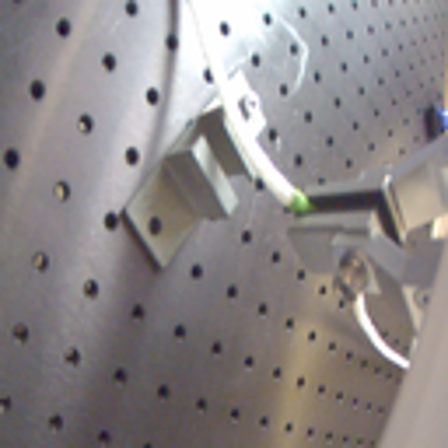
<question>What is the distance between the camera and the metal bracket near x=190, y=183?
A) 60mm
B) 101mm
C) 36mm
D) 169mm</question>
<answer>D</answer>
